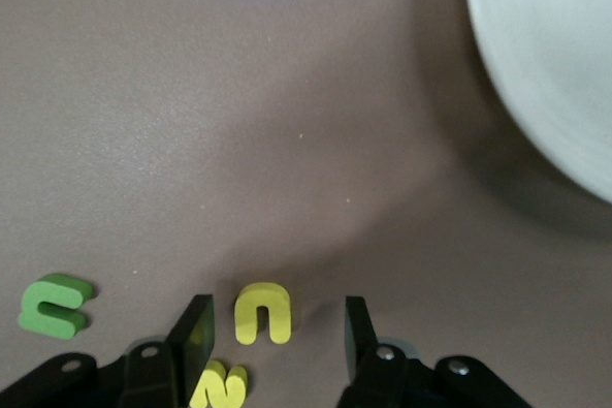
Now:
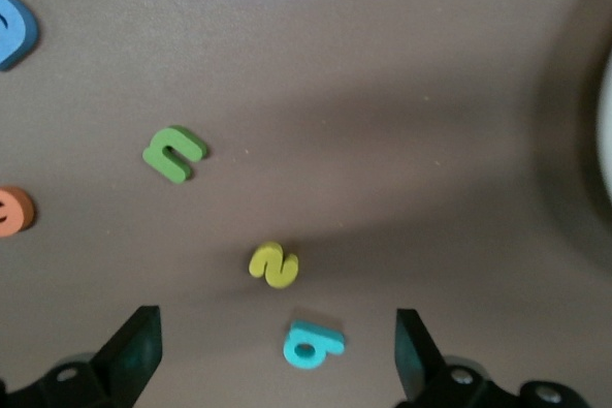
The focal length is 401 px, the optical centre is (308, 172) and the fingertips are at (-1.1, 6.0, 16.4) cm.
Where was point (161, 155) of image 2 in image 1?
[39, 315]
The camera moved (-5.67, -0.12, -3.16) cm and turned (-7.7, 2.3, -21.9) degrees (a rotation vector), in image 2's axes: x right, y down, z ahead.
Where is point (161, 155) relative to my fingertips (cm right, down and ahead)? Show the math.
Same point in image 1: (39, 315)
Lens distortion: small
Without the rotation = (39, 315) rotated by (7.7, -2.3, 21.9) degrees = (-3, 148)
Disparity in x = -3 - 161 = -164 px
Pixels from centre = -3 - 308 = -311 px
Depth = (focal length · move right - pixels from centre · move ahead) / disparity = (401 · (-5.67) - (-311) · (-3.16)) / (-164) = (-2273.67 - 982.76) / (-164) = -3256.43 / (-164) = 19.9 cm
Right of the camera = (x - centre x) · depth / focal length = (161 - 308) · 19.9 / 401 = -7.3 cm
Down from the camera = (y - centre y) · depth / focal length = (155 - 172) · 19.9 / 401 = -0.8 cm
From the fingertips = (right, down, depth) - fingertips = (-7.3, -0.8, 19.9) - (-1.1, 6.0, 16.4) = (-6.2, -6.8, 3.5) cm
Between the fingers? no
